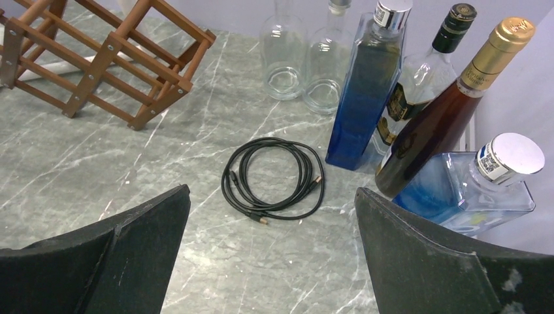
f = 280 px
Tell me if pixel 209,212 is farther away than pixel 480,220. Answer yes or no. Yes
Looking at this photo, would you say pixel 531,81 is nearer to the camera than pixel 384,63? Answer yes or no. No
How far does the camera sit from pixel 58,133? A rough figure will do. Roughly 585mm
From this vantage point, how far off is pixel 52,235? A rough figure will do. Roughly 482mm
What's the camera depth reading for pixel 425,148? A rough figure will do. Roughly 378mm
